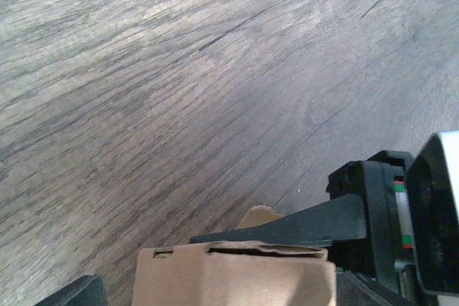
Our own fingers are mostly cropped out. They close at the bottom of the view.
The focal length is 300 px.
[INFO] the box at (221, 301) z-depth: 9 centimeters
